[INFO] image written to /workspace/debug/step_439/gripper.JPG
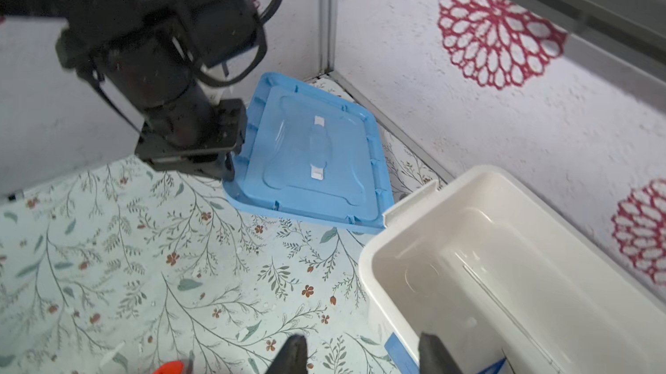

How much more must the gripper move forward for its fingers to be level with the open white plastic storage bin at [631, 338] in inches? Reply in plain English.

About 6 in, forward only.

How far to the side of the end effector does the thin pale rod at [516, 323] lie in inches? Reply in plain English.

From here, 9 in right.

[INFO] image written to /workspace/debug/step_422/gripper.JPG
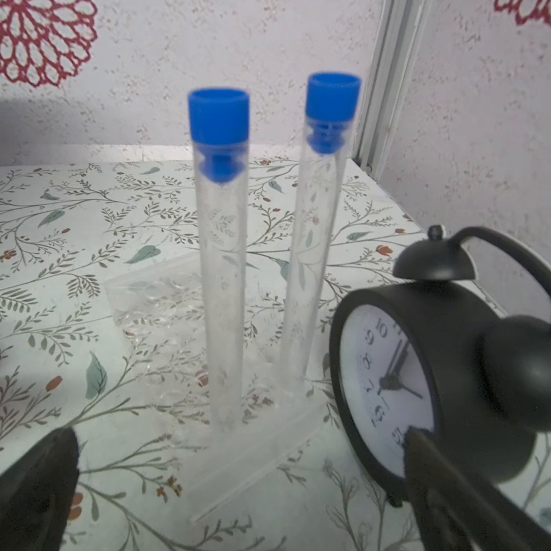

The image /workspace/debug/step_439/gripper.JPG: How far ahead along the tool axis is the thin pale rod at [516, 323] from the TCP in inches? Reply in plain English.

Approximately 9 in.

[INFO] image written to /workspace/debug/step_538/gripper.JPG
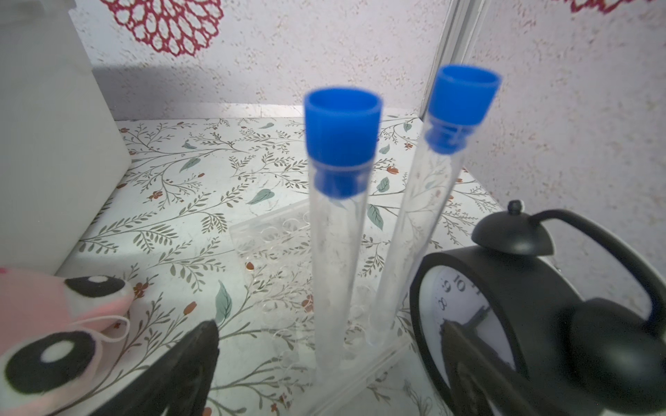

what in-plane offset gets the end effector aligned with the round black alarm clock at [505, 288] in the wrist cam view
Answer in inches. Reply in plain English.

The move is 3 in right and 0 in up.

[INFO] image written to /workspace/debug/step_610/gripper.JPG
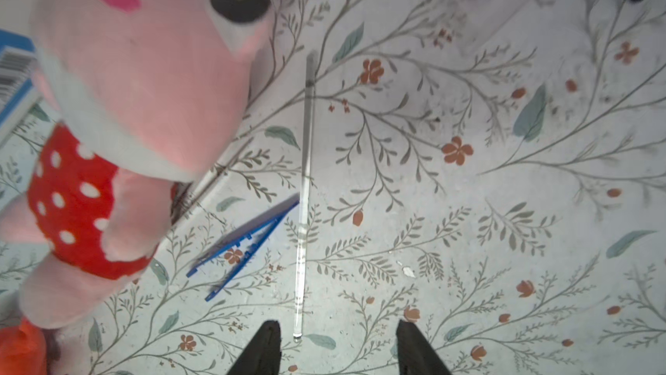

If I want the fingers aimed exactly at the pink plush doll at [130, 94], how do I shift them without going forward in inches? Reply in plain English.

Move 3 in left and 3 in up to align with the pink plush doll at [130, 94].

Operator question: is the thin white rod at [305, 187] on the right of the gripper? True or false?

false

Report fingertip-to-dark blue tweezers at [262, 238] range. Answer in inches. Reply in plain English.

I estimate 5 in.

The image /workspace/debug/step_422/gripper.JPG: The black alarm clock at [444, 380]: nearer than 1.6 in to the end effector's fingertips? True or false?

false

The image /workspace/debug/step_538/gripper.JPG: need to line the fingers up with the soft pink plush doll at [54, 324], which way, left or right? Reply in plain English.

Left, that's it.

